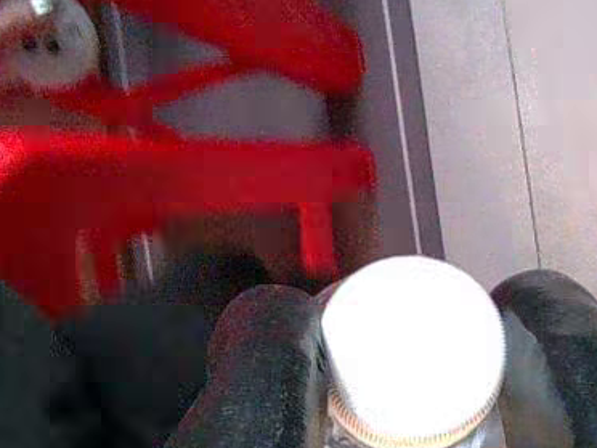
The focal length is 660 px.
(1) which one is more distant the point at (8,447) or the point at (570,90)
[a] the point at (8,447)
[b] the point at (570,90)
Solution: [b] the point at (570,90)
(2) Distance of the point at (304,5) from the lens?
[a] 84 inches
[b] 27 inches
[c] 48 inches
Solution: [b] 27 inches
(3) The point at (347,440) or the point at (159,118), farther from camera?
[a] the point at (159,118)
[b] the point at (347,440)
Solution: [a] the point at (159,118)
